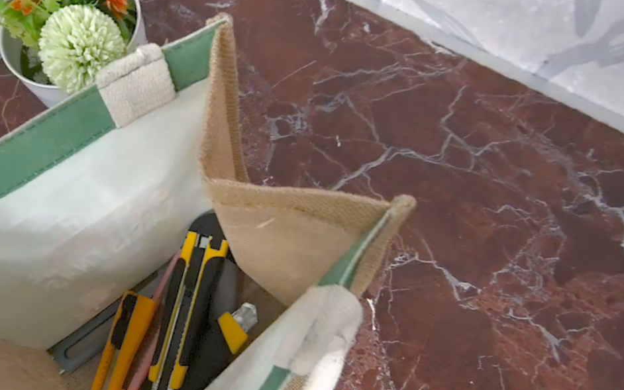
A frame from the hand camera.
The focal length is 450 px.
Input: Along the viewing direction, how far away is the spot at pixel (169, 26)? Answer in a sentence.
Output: The spot at pixel (169, 26) sits 0.526 m from the camera.
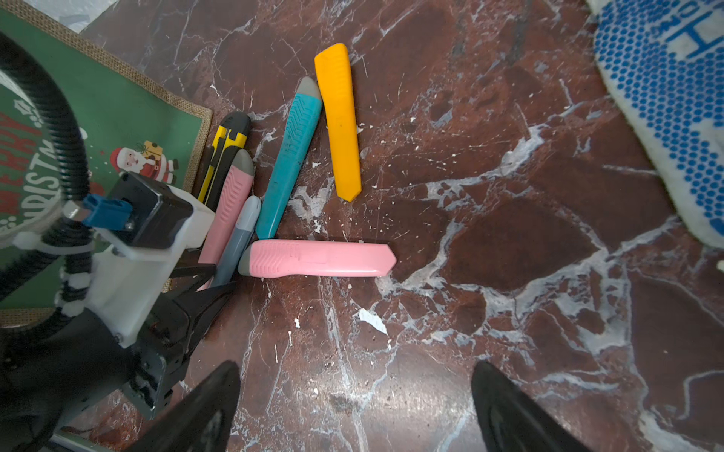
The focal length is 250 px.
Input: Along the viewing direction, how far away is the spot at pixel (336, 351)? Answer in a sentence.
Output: The spot at pixel (336, 351) sits 0.218 m from the camera.
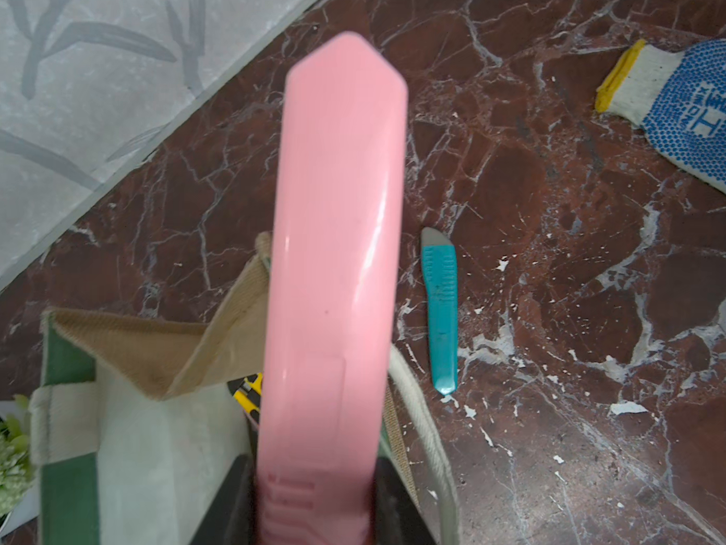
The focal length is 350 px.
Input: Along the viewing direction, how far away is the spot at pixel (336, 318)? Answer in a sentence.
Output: The spot at pixel (336, 318) sits 0.074 m from the camera.
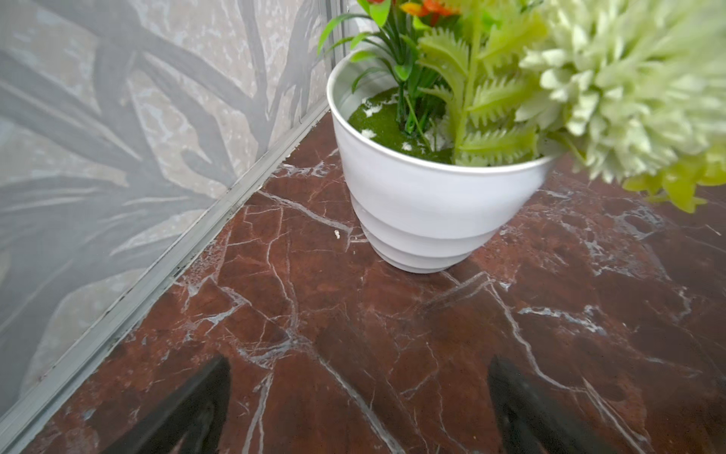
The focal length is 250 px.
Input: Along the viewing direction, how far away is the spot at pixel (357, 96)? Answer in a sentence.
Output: The spot at pixel (357, 96) sits 0.173 m from the camera.
